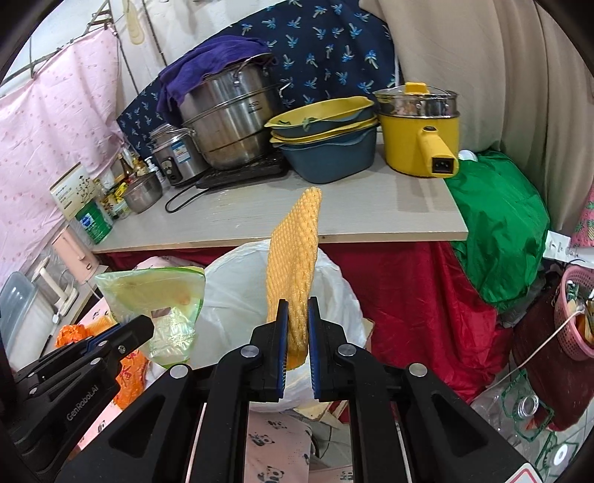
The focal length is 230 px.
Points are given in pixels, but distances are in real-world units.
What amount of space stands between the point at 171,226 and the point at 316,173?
393mm

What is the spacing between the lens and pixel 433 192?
33.7 cm

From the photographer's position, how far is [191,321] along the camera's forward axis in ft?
0.51

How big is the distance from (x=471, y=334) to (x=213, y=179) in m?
0.81

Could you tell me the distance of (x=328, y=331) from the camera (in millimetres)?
93

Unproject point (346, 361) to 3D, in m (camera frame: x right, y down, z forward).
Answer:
(0.016, 0.038, 0.071)

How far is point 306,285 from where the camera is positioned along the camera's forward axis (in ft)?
0.40

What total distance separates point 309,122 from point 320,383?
1.223ft

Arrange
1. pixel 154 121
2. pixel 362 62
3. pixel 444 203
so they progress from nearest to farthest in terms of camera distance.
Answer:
1. pixel 444 203
2. pixel 362 62
3. pixel 154 121

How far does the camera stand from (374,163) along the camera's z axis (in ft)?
1.54

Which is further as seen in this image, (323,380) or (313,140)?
(313,140)

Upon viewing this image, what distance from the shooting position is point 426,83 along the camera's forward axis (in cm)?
42.4

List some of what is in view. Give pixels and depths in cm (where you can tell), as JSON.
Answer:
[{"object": "orange foam fruit net", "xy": [297, 267]}, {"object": "white-lined trash bin", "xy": [238, 297], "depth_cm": 40.9}, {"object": "red-skirted counter", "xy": [259, 223], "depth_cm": 40.9}]

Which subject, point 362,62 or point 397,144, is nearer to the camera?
point 397,144

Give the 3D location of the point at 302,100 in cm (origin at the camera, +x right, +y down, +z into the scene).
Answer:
(1.6, -56.3, 73.5)

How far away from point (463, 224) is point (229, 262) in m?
0.37

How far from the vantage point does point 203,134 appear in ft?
1.61

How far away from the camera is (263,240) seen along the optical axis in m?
0.38
